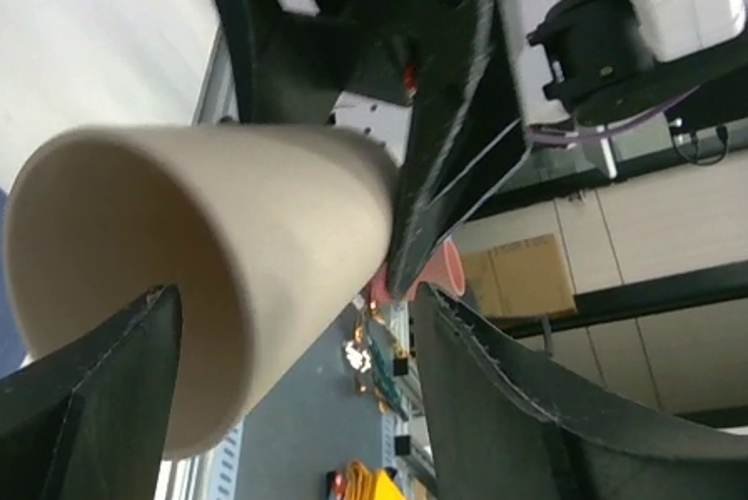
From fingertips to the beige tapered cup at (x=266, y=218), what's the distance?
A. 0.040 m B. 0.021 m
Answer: B.
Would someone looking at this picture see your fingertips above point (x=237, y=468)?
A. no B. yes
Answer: B.
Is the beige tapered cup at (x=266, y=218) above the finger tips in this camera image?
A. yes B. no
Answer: A.
